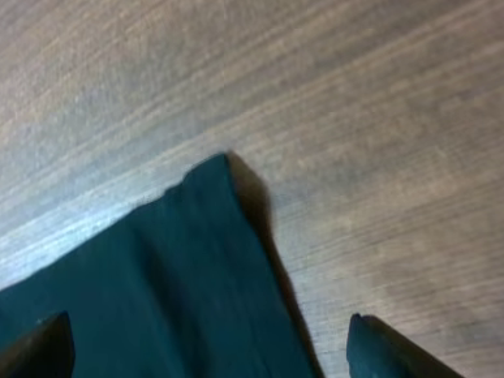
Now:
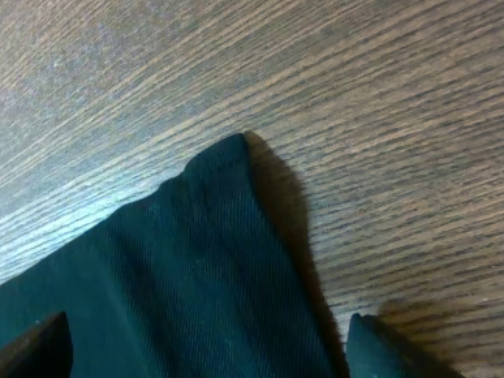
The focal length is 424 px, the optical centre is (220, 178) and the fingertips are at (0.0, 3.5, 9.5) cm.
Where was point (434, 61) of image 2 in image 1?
[350, 106]
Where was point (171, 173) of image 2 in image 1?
[173, 182]
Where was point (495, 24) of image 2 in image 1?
[384, 83]
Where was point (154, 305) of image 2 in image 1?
[163, 282]
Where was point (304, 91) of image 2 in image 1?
[267, 123]
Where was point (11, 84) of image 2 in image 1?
[37, 113]
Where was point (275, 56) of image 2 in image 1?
[247, 99]
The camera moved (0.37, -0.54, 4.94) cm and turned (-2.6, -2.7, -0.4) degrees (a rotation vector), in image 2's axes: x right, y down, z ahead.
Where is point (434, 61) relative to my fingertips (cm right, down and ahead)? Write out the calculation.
Match in image 1: (350, 106)
Lens distortion: small
Without the rotation = (350, 106) rotated by (2.6, 2.7, 0.4) degrees = (374, 86)
Shift in x = 374 - 434 = -60 px
Pixels from centre = 374 - 220 = 154 px
Depth = (focal length * move right - pixels from centre * move ahead) / shift = (424 * 0.37 - 154 * 4.94) / (-60) = (156.88 - 760.76) / (-60) = -603.88 / (-60) = 10.1 cm
Right of the camera = (x - centre x) * depth / focal length = (434 - 220) * 10.1 / 424 = 5.1 cm
Down from the camera = (y - centre y) * depth / focal length = (61 - 178) * 10.1 / 424 = -2.8 cm
Offset = (right, down, depth) - fingertips = (5.1, -2.8, 10.1) - (0.0, 3.5, 9.5) = (5.1, -6.3, 0.6) cm
Between the fingers? no
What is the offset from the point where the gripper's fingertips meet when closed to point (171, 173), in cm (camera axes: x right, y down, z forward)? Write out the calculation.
Match in image 1: (173, 182)
Lens distortion: small
Without the rotation = (173, 182) rotated by (2.6, 2.7, 0.4) degrees = (193, 163)
Shift in x = 193 - 171 = 22 px
Pixels from centre = 193 - 220 = -27 px
Depth = (focal length * move right - pixels from centre * move ahead) / shift = (424 * 0.37 - (-27) * 4.94) / 22 = (156.88 - (-133.38)) / 22 = 290.26 / 22 = 13.2 cm
Right of the camera = (x - centre x) * depth / focal length = (171 - 220) * 13.2 / 424 = -1.5 cm
Down from the camera = (y - centre y) * depth / focal length = (173 - 178) * 13.2 / 424 = -0.2 cm
Offset = (right, down, depth) - fingertips = (-1.5, -0.2, 13.2) - (0.0, 3.5, 9.5) = (-1.5, -3.7, 3.7) cm
Between the fingers? no
